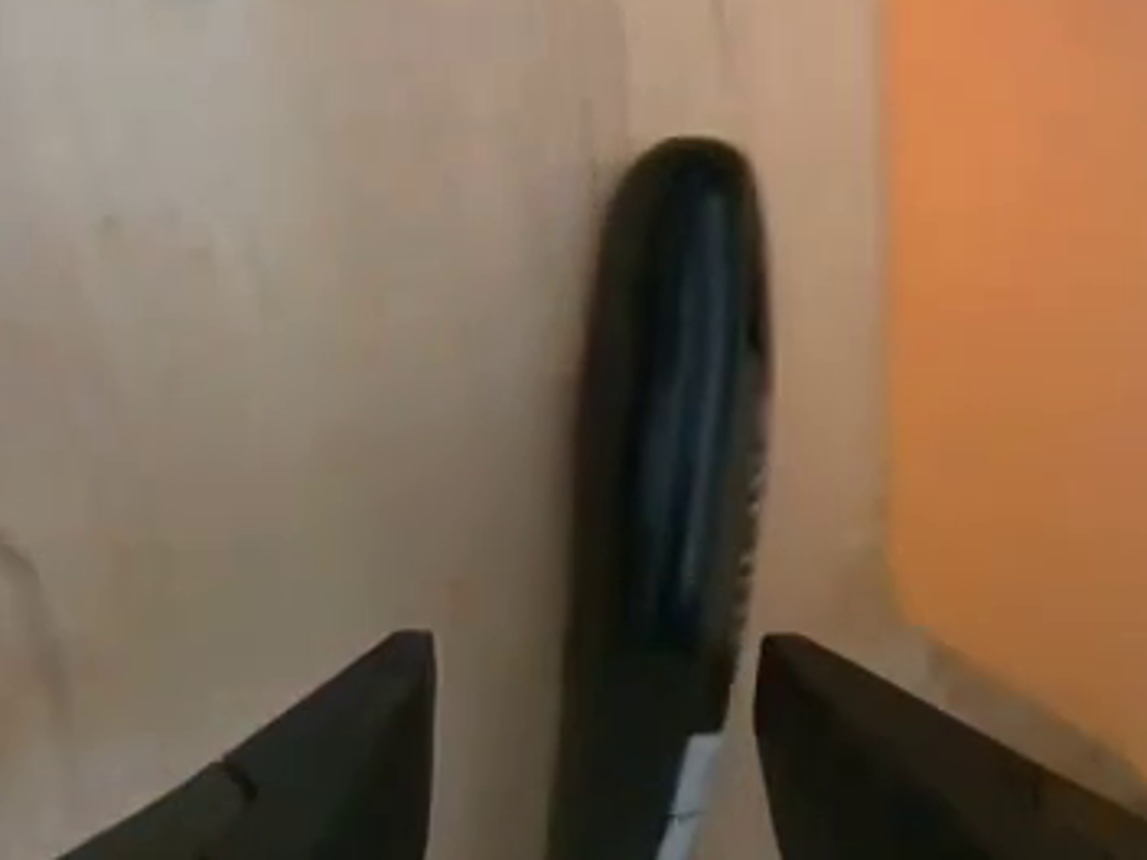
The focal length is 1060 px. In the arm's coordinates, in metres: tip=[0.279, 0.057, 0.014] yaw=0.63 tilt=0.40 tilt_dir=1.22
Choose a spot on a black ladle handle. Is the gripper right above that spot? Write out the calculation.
Black ladle handle: pixel (669, 522)
Where the gripper would land: (556, 633)
Offset right in the picture ≈ 0.011 m
Offset up in the picture ≈ 0.015 m
Picture right, in the arm's axes = (cos(yaw), sin(yaw)) = (cos(0.63), sin(0.63)) = (0.808, 0.589)
Picture up, in the arm's axes = (-sin(yaw), cos(yaw)) = (-0.589, 0.808)
Move = offset right × picture right + offset up × picture up = 0.011 × (0.808, 0.589) + 0.015 × (-0.589, 0.808) = (0.000, 0.019) m
Goal = tip + move = (0.279, 0.057) + (0.000, 0.019) = (0.279, 0.076) m
Length of the move = √(0.000² + 0.019²) = 0.019 m
Lined up (within 0.02 m)? 0.019 < 0.02, so yes
